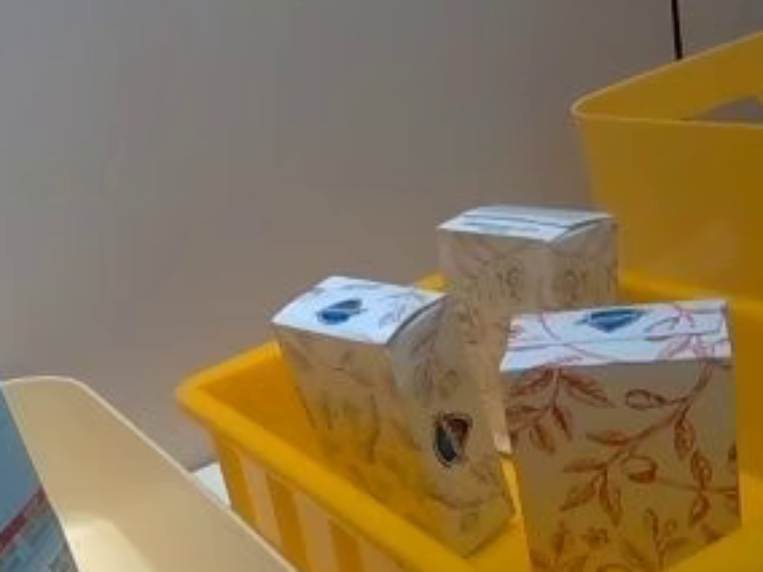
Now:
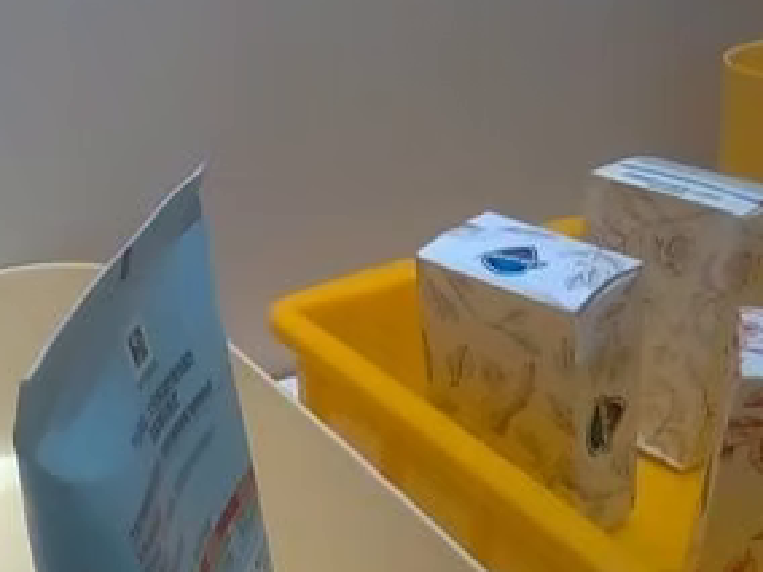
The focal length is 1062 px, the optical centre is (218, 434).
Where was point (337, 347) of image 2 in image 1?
[228, 414]
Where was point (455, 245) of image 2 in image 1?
[300, 308]
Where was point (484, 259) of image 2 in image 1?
[320, 314]
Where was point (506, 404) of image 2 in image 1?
[367, 435]
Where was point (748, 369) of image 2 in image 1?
[505, 364]
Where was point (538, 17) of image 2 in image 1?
[401, 104]
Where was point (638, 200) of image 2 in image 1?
[474, 243]
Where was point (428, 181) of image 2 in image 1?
[332, 260]
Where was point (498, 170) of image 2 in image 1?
[397, 240]
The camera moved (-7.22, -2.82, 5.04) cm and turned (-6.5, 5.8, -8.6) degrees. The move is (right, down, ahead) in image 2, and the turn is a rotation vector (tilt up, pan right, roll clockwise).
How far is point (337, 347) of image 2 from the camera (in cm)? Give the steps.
Same point in image 1: (228, 414)
Lens distortion: small
Without the rotation = (228, 414) rotated by (6.5, -5.8, 8.6) degrees = (132, 286)
Parallax in x = 132 - 337 = -205 px
Pixels from centre = 132 - 218 = -86 px
Depth = (focal length * move right - pixels from centre * move ahead) / parallax = (1062 * (-7.22) - (-86) * 5.04) / (-205) = (-7667.64 - (-433.44)) / (-205) = -7234.2 / (-205) = 35.3 cm
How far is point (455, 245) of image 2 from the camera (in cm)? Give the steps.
Same point in image 1: (300, 308)
Lens distortion: small
Without the rotation = (300, 308) rotated by (6.5, -5.8, 8.6) degrees = (221, 191)
Parallax in x = 221 - 455 = -234 px
Pixels from centre = 221 - 218 = 3 px
Depth = (focal length * move right - pixels from centre * move ahead) / parallax = (1062 * (-7.22) - 3 * 5.04) / (-234) = (-7667.64 - 15.12) / (-234) = -7682.76 / (-234) = 32.8 cm
